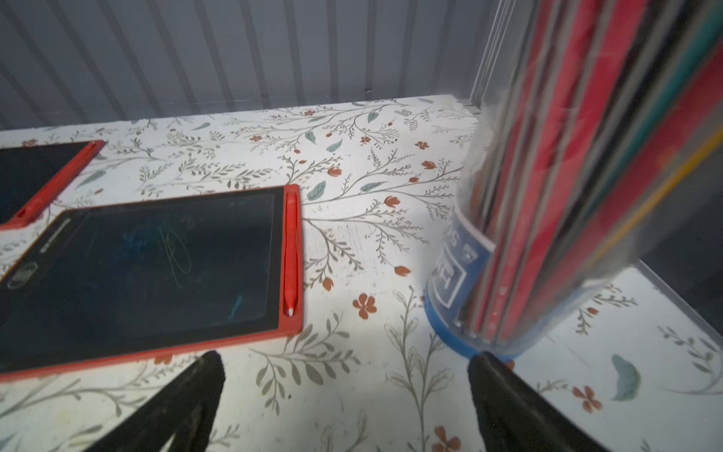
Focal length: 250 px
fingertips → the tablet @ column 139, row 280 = 18.0 cm
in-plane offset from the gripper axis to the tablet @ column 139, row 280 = 15.6 cm to the left; 3.1 cm down
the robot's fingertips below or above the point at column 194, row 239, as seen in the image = below
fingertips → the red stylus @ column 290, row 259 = 11.5 cm
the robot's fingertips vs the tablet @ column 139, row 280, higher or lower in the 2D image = lower
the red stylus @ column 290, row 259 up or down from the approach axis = down
